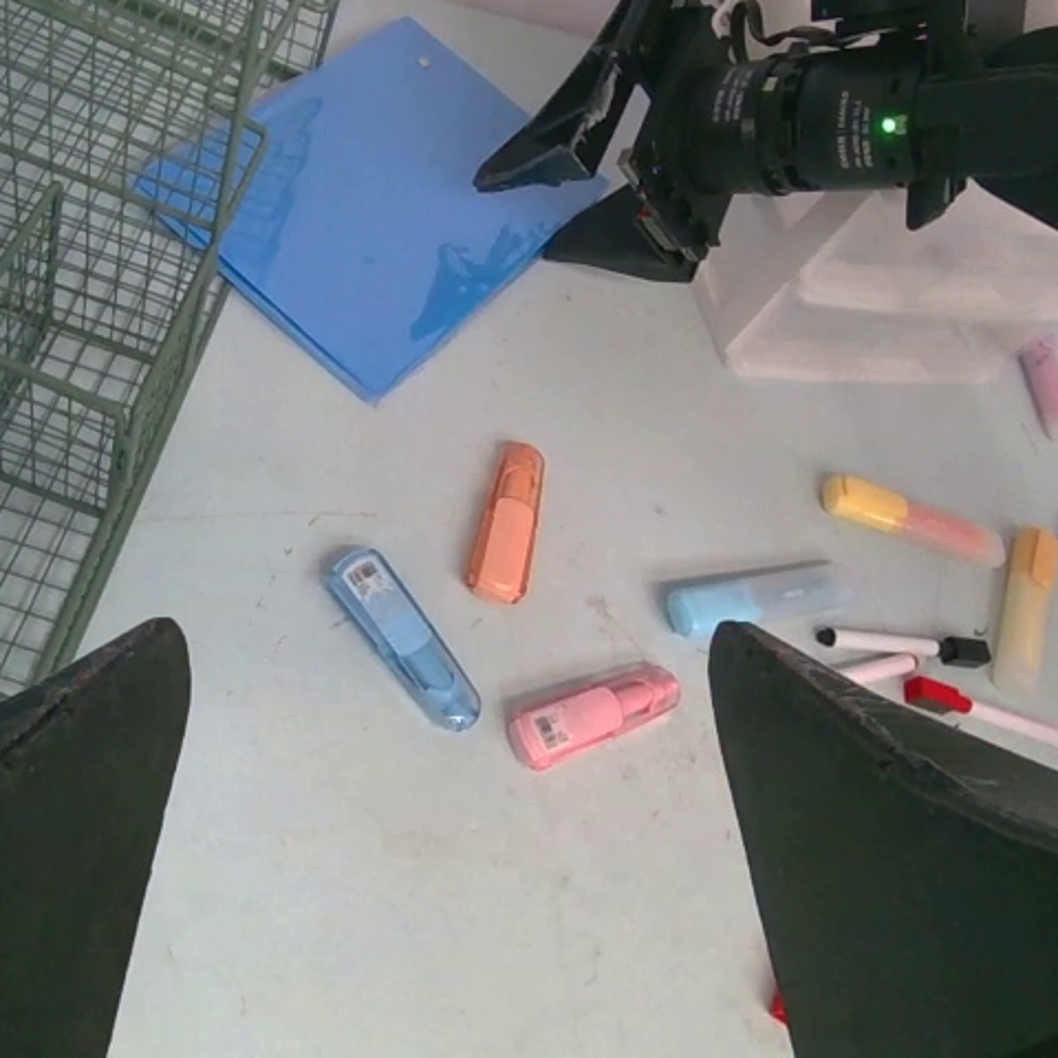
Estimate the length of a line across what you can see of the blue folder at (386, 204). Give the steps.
True size ≈ 16.1 cm
Opposite edges: (268, 99), (490, 298)
Size in pixels = √((490 − 268)² + (298 − 99)²) = 298 px
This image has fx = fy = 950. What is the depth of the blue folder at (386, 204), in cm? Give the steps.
Depth = focal length × true size ÷ size in pixels = 950 × 16.1 ÷ 298 = 51.3 cm
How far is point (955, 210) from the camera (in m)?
0.50
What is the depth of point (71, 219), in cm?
43.5
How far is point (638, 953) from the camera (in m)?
0.37
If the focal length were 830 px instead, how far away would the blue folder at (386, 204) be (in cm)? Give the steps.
Depth = focal length × true size ÷ size in pixels = 830 × 16.1 ÷ 298 = 44.8 cm
